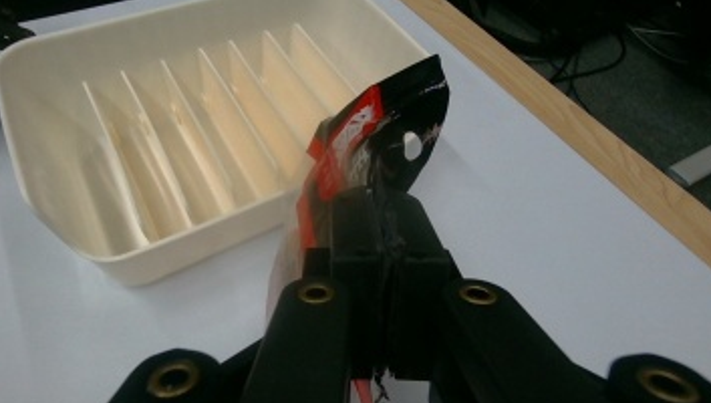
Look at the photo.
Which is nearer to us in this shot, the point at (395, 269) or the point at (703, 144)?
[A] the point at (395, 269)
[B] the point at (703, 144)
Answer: A
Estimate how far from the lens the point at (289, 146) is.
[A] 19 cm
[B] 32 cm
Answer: B
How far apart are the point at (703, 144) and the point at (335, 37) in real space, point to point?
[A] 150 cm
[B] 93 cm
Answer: A
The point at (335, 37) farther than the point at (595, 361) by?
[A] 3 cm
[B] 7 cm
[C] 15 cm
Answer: B
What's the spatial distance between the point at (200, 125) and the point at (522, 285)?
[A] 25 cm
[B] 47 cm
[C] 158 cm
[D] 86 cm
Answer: A
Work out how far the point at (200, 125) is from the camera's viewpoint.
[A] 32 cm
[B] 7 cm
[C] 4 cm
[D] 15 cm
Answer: A
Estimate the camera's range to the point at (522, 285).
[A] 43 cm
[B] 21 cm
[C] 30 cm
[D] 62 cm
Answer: C
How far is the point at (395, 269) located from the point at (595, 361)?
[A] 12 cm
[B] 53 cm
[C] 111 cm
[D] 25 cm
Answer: D
